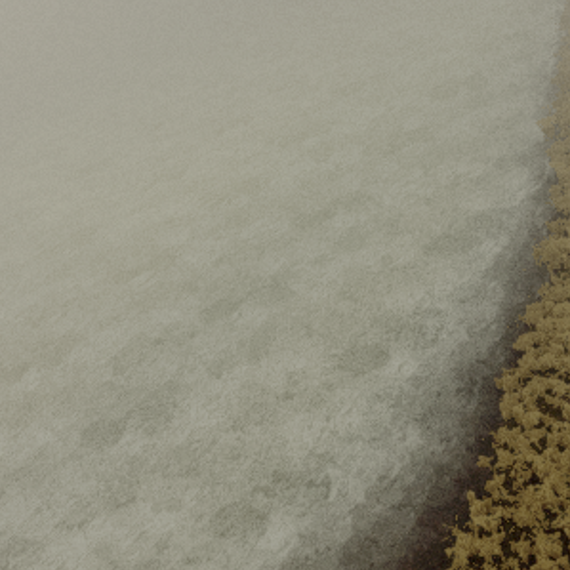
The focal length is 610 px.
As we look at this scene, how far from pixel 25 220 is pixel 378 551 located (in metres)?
23.4

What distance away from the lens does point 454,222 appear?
19548 millimetres

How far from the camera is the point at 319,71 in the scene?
3440cm

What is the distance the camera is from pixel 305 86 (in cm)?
3306

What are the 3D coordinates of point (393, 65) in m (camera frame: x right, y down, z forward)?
(5.81, -11.75, 31.93)

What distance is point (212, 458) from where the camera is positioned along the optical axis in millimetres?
14897

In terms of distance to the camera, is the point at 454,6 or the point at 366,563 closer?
the point at 366,563

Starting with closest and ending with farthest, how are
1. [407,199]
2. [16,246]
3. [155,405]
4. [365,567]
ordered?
[365,567] < [155,405] < [407,199] < [16,246]

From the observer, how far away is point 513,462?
1240 centimetres

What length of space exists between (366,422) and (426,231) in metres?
7.66

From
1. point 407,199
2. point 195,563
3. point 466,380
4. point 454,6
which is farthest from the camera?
point 454,6

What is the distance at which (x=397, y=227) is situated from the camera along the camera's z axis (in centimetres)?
2025

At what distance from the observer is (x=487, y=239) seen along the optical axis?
1827 centimetres

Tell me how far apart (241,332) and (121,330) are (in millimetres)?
4346

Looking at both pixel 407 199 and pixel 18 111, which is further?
pixel 18 111

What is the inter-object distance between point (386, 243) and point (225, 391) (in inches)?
285

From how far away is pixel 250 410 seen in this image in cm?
1575

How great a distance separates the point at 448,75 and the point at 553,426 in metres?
21.0

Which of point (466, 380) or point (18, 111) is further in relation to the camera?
point (18, 111)

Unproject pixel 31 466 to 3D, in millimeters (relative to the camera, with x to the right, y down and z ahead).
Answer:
(-6594, 4676, 16238)
